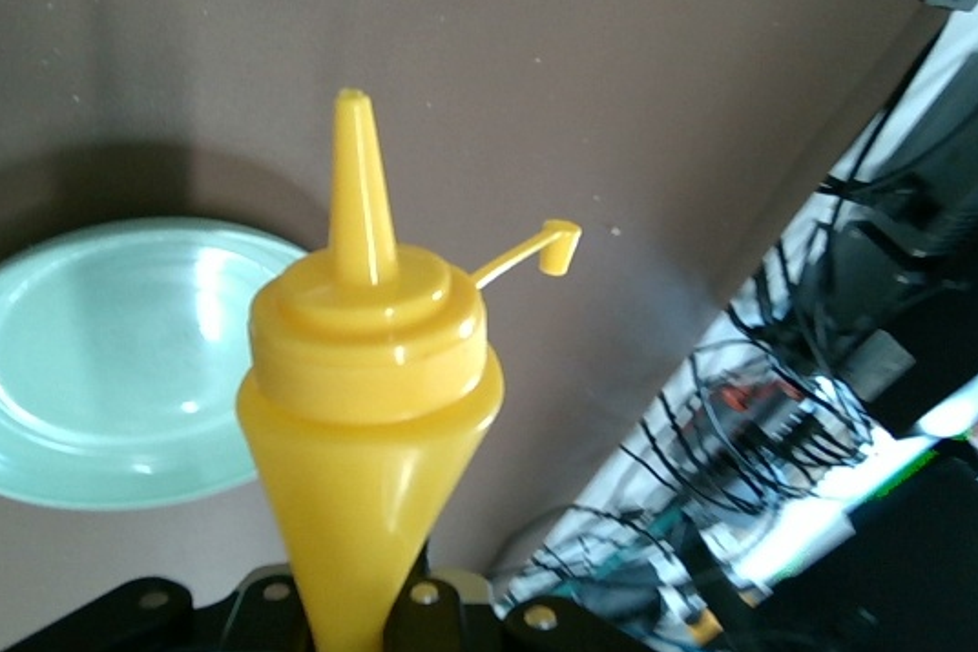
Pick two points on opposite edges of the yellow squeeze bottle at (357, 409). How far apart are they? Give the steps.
True span ≈ 3.3 cm
Endpoints: (252, 366), (470, 456)
Span in the image = √((470 − 252)² + (456 − 366)²) = 236 px
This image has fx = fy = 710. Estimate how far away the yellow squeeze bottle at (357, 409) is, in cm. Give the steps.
Depth = focal length × true span / span in the image = 710 × 3.3 / 236 = 9.9 cm
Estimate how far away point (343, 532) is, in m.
0.10
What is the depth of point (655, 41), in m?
0.32
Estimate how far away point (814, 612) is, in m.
0.67
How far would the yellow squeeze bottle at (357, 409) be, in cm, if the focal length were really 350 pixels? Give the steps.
Depth = focal length × true span / span in the image = 350 × 3.3 / 236 = 4.9 cm
